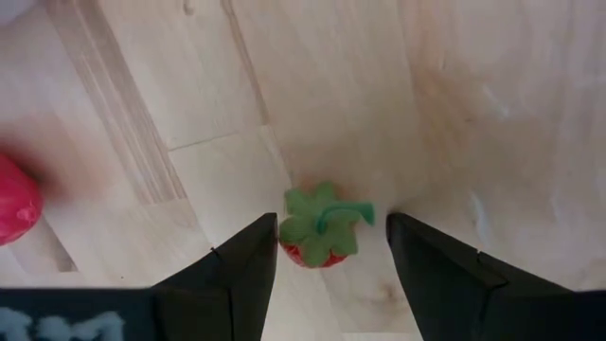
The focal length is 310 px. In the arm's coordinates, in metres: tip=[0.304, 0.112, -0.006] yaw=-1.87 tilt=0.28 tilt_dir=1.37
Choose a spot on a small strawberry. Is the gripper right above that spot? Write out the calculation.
Small strawberry: pixel (320, 236)
Where the gripper would land: (334, 224)
Offset right in the picture ≈ -0.004 m
Offset up in the picture ≈ -0.002 m
Picture right, in the arm's axes = (cos(yaw), sin(yaw)) = (cos(-1.87), sin(-1.87)) = (-0.295, -0.956)
Picture up, in the arm's axes = (-sin(yaw), cos(yaw)) = (0.956, -0.295)
Move = offset right × picture right + offset up × picture up = -0.004 × (-0.295, -0.956) + (-0.002) × (0.956, -0.295) = (-0.001, 0.004) m
Goal = tip + move = (0.304, 0.112) + (-0.001, 0.004) = (0.303, 0.116) m
Distance to move = √((-0.001)² + 0.004²) = 0.004 m
Lined up (within 0.02 m)? 0.004 < 0.02, so yes
